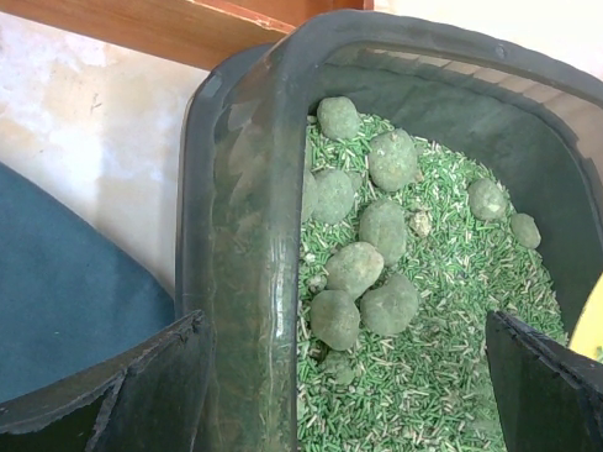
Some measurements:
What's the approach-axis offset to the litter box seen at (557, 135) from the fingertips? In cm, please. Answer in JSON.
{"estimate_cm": 17.6}
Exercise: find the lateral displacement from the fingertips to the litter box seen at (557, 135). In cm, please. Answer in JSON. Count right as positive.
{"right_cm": 13.1}
